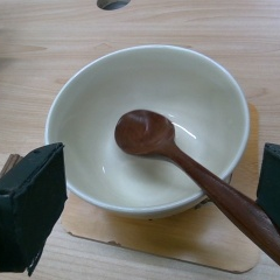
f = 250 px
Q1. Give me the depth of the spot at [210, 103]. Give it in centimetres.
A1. 17.6

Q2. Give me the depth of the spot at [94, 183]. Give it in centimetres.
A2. 17.3

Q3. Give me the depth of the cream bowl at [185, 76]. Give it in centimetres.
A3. 18.3

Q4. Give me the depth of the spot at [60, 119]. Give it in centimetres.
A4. 16.5

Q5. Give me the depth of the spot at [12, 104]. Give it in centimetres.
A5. 26.8

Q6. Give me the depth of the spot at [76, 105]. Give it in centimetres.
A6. 17.8

